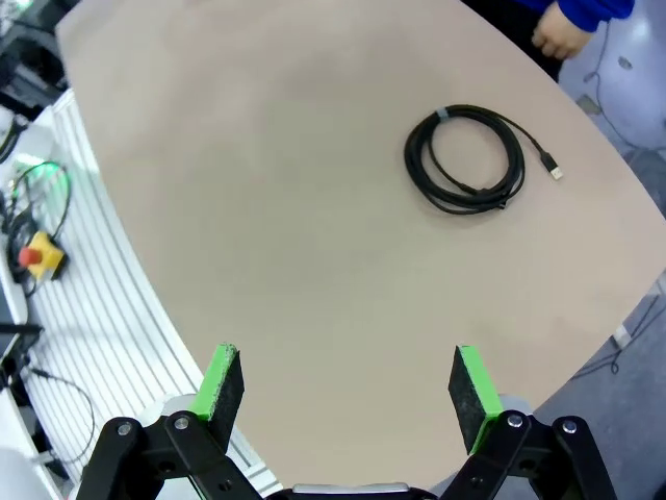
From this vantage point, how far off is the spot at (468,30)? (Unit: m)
0.445m.
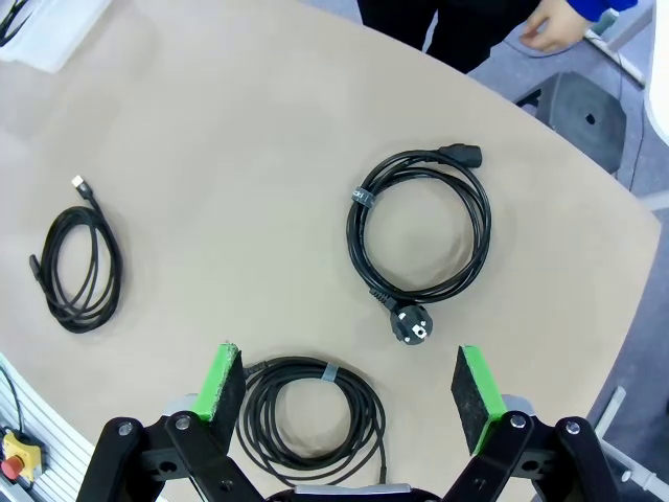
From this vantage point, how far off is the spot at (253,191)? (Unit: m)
0.370m.
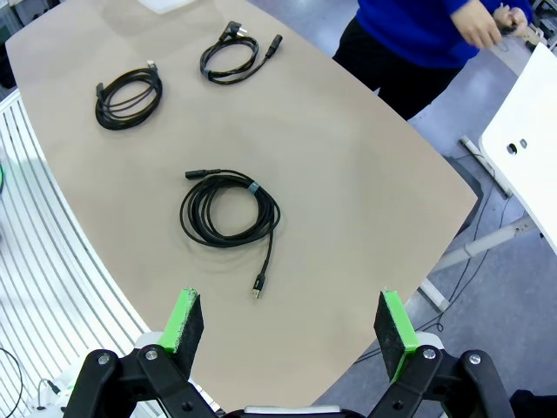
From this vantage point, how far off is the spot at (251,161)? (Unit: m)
0.516m.
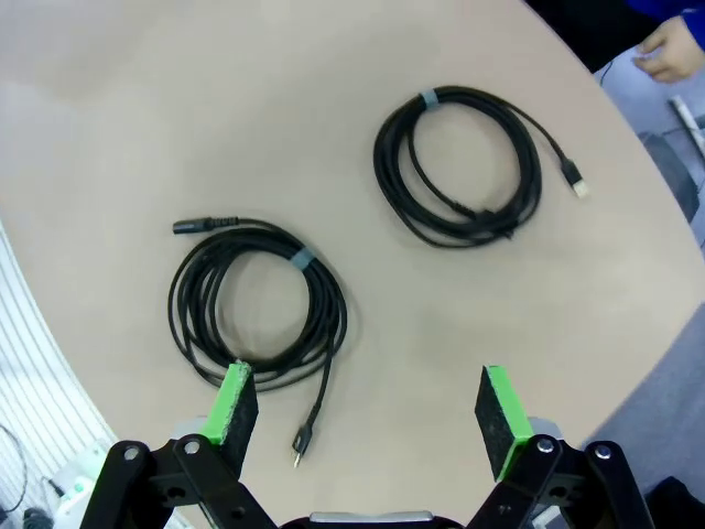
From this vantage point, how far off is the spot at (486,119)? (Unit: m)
0.324m.
